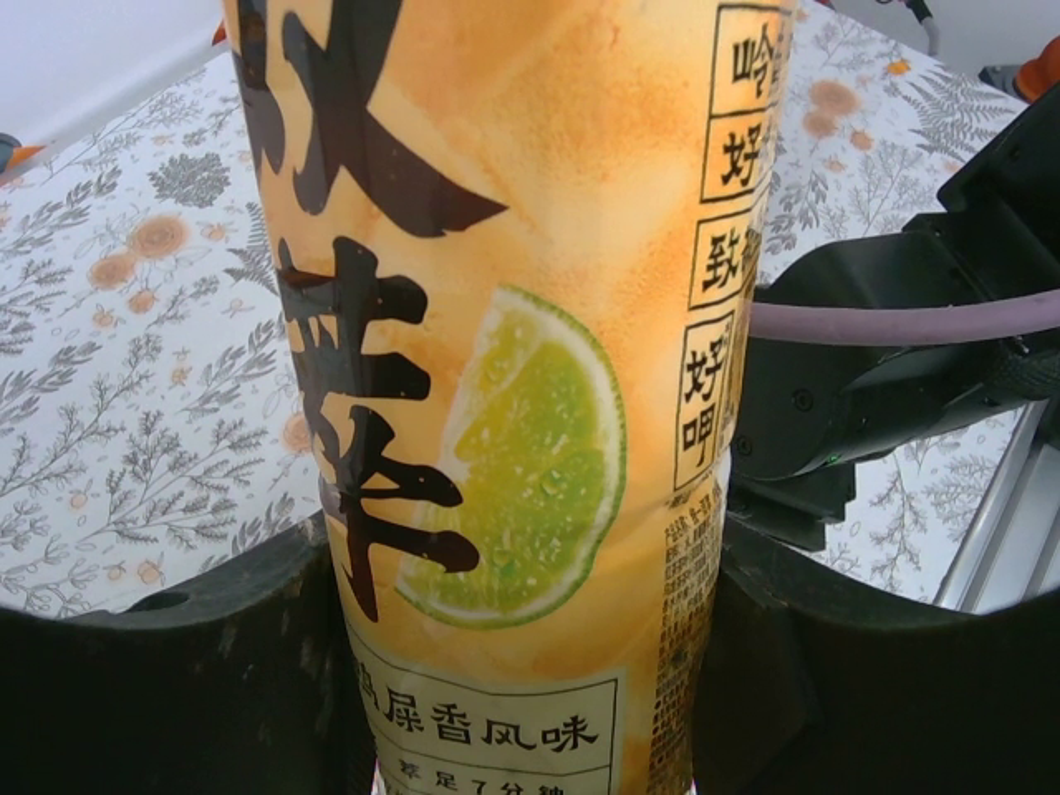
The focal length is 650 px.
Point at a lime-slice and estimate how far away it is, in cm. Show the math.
Pixel: (535, 429)
Endpoints: (444, 443), (619, 498)
Span in the image = √((619 − 444)² + (498 − 443)²) = 183 px
Actual span ≈ 2.2 cm
Depth = focal length × actual span / span in the image = 650 × 2.2 / 183 = 7.8 cm
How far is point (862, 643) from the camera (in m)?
0.063
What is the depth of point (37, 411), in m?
0.417
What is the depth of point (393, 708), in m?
0.099
